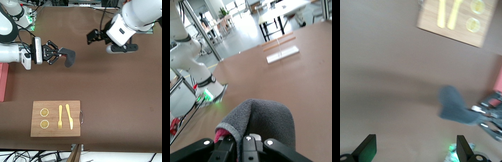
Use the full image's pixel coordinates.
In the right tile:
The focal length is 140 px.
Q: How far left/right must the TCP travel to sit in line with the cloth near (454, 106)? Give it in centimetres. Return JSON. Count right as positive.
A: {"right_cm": 8.8}
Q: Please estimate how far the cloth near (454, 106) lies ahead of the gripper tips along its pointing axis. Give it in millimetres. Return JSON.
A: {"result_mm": 206}
